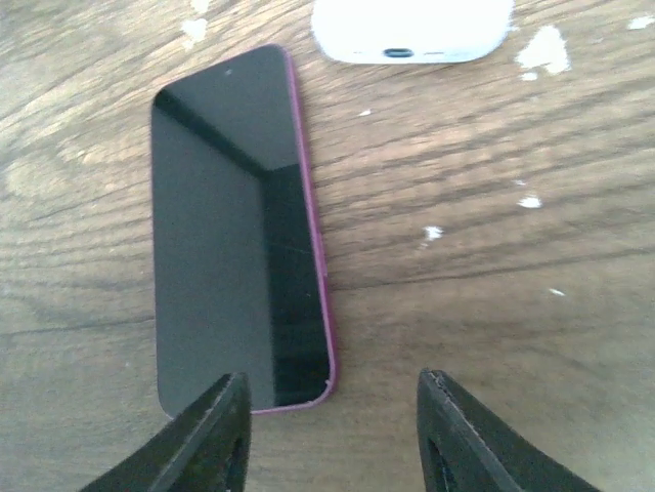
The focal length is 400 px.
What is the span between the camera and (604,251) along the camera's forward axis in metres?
0.12

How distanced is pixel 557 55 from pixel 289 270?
12.3 cm

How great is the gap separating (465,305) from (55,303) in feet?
0.60

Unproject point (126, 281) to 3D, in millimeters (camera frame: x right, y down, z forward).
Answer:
(-91, 14, 177)

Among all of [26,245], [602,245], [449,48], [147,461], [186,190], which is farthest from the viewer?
[26,245]

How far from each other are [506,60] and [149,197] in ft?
0.53

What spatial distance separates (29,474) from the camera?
0.17 metres

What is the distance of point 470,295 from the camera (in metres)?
0.13

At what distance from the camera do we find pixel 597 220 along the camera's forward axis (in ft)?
0.41

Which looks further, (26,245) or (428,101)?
(26,245)

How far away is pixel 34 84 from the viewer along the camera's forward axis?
9.34 inches

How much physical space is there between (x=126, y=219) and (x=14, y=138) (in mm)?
110

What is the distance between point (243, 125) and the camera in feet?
0.55

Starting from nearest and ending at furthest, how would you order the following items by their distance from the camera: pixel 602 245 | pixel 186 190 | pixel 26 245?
pixel 602 245, pixel 186 190, pixel 26 245

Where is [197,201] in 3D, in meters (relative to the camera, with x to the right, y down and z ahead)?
(-0.056, -0.020, 0.166)

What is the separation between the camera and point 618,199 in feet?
0.41

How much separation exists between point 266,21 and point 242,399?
0.18 meters

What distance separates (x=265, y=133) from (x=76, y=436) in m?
0.15

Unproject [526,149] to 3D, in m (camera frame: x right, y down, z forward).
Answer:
(0.067, -0.034, 0.137)

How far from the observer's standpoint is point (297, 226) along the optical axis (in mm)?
149

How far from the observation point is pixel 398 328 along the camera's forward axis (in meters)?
0.14

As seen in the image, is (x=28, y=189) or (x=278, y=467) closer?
(x=278, y=467)
